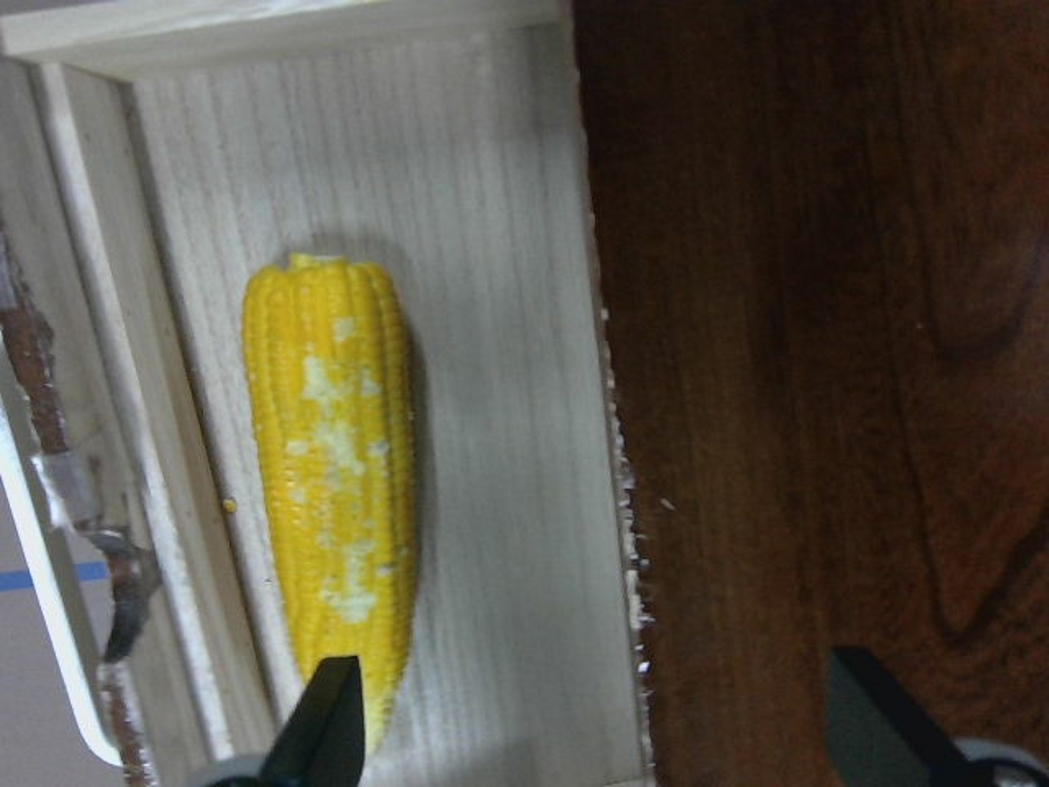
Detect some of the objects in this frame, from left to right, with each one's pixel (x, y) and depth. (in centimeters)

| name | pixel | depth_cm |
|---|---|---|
| wooden drawer | [158, 156] | 25.7 |
| yellow corn cob | [325, 348] | 22.7 |

